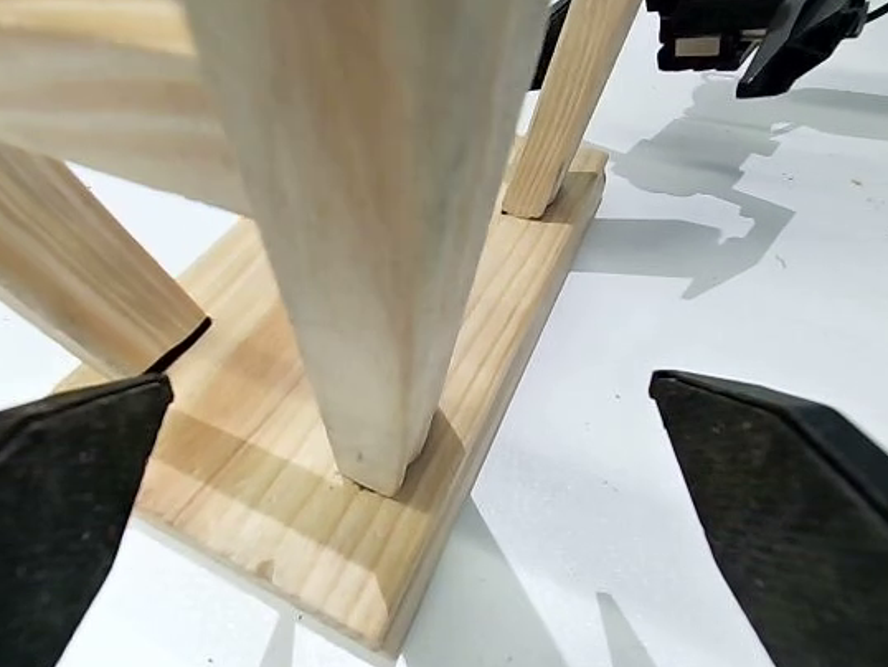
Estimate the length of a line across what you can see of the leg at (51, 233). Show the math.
Physical size: about 3.7 cm
Opposite edges: (3, 299), (86, 188)
Size in pixels = sqrt((86 - 3)^2 + (299 - 188)^2) = 139 px
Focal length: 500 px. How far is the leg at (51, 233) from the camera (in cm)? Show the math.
Distance from the camera = focal length * physical size / size in pixels = 500 * 3.7 / 139 = 13.3 cm
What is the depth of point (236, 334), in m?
0.191
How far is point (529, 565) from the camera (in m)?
0.154
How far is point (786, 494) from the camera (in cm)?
6.4
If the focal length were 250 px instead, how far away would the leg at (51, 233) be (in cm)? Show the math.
Distance from the camera = focal length * physical size / size in pixels = 250 * 3.7 / 139 = 6.7 cm
